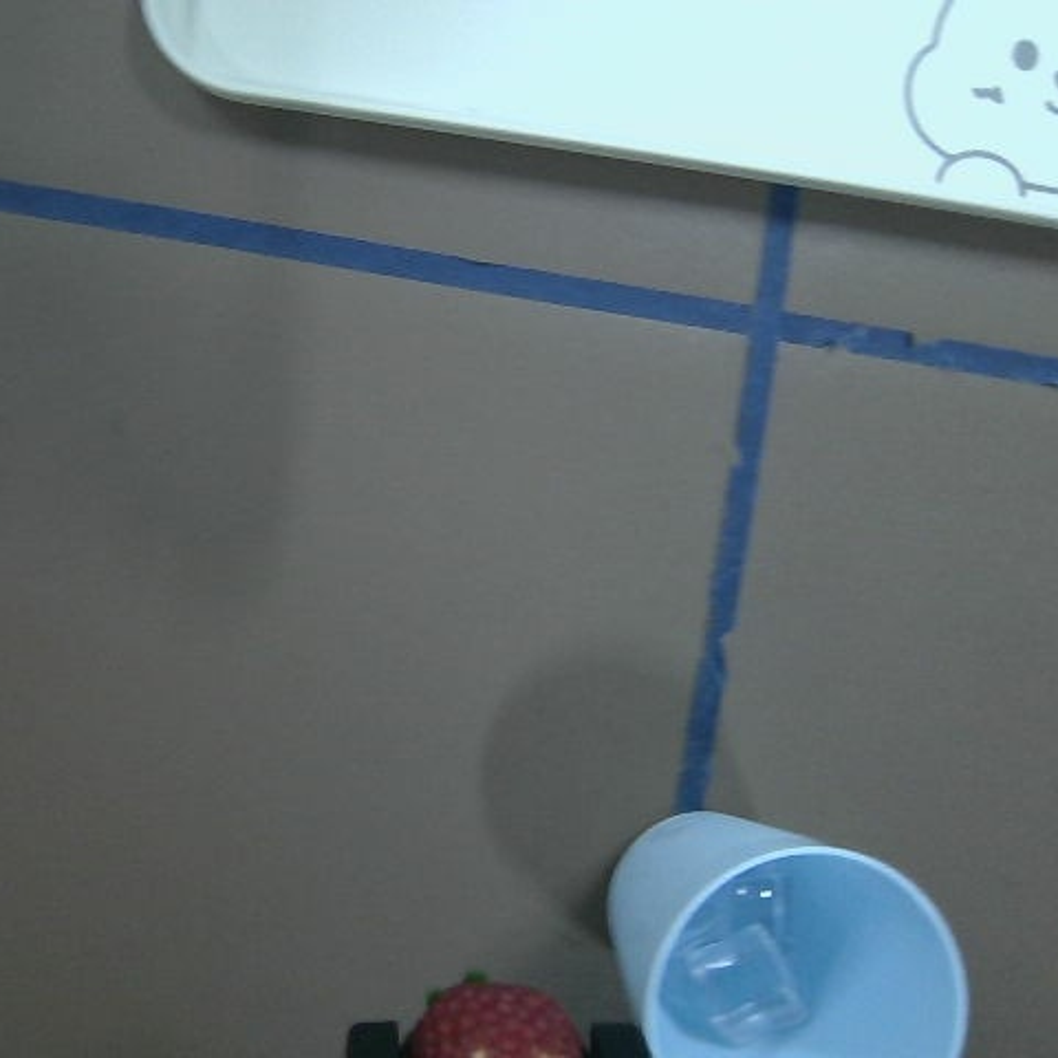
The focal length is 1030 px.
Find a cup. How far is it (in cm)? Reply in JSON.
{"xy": [860, 957], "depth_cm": 27.8}
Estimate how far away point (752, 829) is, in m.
0.284
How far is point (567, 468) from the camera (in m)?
0.327
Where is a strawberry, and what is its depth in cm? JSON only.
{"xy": [474, 1019], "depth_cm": 15.4}
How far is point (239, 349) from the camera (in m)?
0.324
